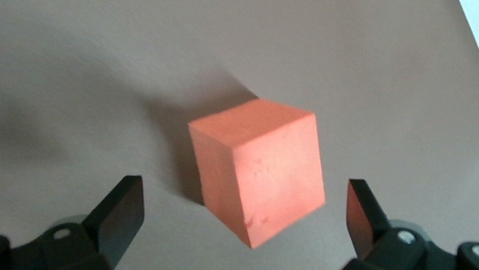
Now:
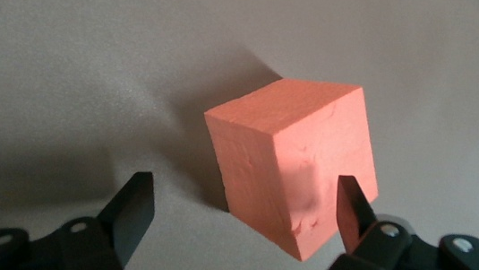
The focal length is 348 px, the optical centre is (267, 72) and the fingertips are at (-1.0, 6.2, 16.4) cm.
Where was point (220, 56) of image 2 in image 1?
[206, 78]
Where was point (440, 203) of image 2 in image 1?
[407, 214]
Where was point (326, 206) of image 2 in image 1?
[276, 207]
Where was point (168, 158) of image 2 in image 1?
[157, 158]
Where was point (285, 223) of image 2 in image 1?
[240, 218]
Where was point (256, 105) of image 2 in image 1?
[229, 121]
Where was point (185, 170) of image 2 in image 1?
[171, 169]
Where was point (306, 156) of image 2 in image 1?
[260, 167]
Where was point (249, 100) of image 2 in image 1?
[225, 116]
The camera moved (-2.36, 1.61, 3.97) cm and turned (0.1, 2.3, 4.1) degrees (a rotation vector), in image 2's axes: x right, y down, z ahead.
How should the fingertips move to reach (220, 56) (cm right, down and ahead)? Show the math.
Match in image 1: (206, 78)
Lens distortion: small
Corrected for the turn = (206, 78) rotated by (-0.1, -2.3, -4.1) degrees = (192, 84)
Disparity in x = 192 - 220 = -28 px
Pixels from centre = 192 - 267 = -75 px
Depth = (focal length × move right - pixels from centre × move ahead) / disparity = (348 × (-2.36) - (-75) × 3.97) / (-28) = (-821.28 - (-297.75)) / (-28) = -523.53 / (-28) = 18.7 cm
Right of the camera = (x - centre x) × depth / focal length = (220 - 267) × 18.7 / 348 = -2.5 cm
Down from the camera = (y - centre y) × depth / focal length = (56 - 72) × 18.7 / 348 = -0.9 cm
Offset = (right, down, depth) - fingertips = (-2.5, -0.9, 18.7) - (-1.0, 6.2, 16.4) = (-1.5, -7.1, 2.3) cm
If I closed now, would that point be between the fingertips? no
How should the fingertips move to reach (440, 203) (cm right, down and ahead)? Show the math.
Match in image 1: (407, 214)
Lens distortion: small
Corrected for the turn = (407, 214) rotated by (-0.1, -2.3, -4.1) degrees = (401, 203)
Disparity in x = 401 - 440 = -39 px
Pixels from centre = 401 - 267 = 134 px
Depth = (focal length × move right - pixels from centre × move ahead) / disparity = (348 × (-2.36) - 134 × 3.97) / (-39) = (-821.28 - 531.98) / (-39) = -1353.26 / (-39) = 34.7 cm
Right of the camera ≈ 17.5 cm
Down from the camera ≈ 13.1 cm
Offset = (right, down, depth) - fingertips = (17.5, 13.1, 34.7) - (-1.0, 6.2, 16.4) = (18.5, 6.9, 18.3) cm
If I closed now, would that point be between the fingertips? no
